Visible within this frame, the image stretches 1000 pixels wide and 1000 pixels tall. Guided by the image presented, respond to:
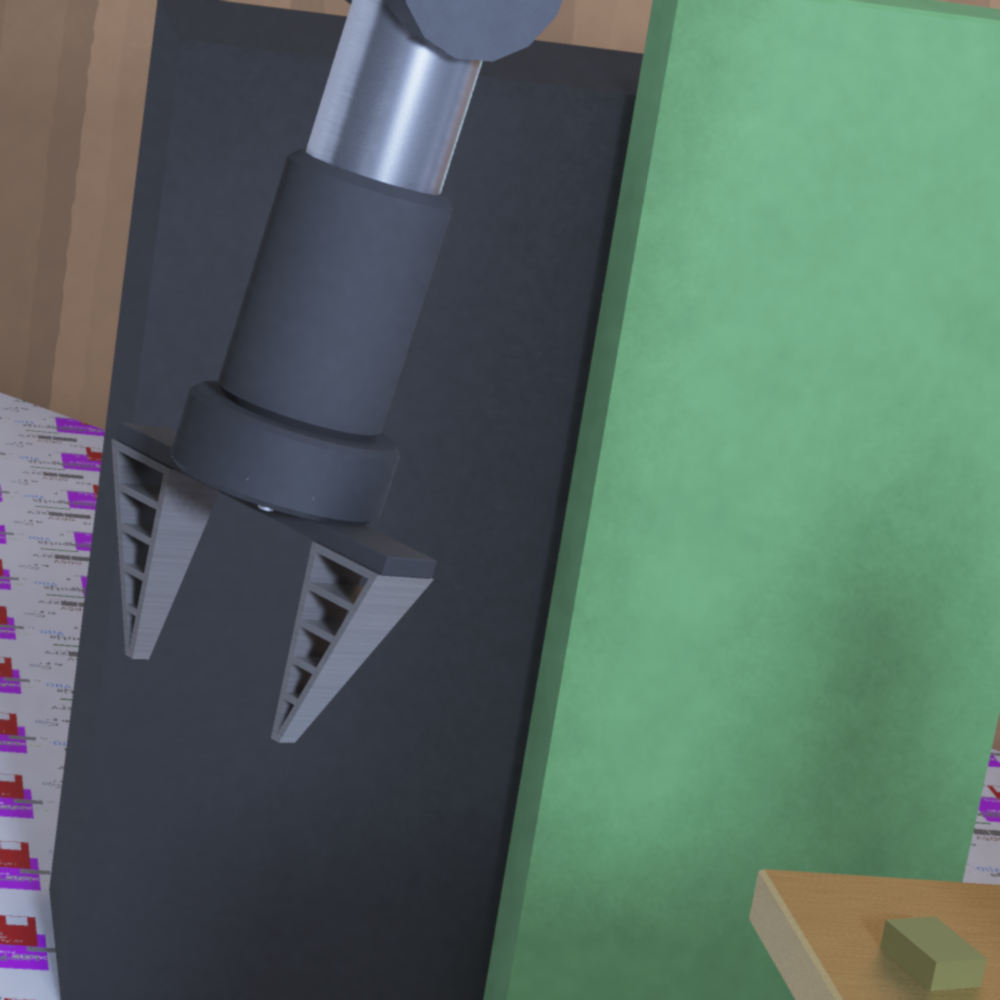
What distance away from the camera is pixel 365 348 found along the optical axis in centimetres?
92.4

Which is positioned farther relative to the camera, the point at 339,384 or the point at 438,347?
the point at 438,347

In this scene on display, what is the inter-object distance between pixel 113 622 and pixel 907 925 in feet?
4.960

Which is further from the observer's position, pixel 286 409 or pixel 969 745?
pixel 969 745

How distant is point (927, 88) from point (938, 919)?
1367 millimetres

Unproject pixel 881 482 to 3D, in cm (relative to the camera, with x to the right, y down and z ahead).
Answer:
(33.9, -1.6, 275.4)

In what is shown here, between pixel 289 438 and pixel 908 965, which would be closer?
pixel 289 438

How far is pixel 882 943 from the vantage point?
1.392 meters

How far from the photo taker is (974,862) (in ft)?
11.794

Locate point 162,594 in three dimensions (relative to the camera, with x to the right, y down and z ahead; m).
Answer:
(-0.107, 0.030, 0.982)

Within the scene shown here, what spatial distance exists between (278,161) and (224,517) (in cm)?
32.9

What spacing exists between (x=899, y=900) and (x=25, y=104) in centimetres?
342.3

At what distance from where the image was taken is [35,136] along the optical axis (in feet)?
15.279

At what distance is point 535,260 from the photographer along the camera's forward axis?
2.763 meters

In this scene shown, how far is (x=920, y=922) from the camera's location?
4.569 ft

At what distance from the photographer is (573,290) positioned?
277.8cm

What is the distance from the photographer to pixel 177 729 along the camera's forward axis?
2845mm
